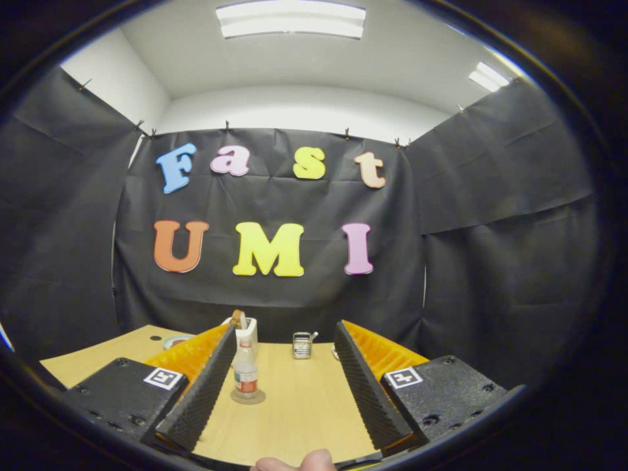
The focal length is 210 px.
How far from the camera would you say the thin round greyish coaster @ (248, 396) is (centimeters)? 38.7
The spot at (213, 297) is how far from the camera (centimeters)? 93.1
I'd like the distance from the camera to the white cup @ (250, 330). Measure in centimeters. 62.2
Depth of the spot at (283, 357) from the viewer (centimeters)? 65.7
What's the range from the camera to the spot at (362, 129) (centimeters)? 144.7
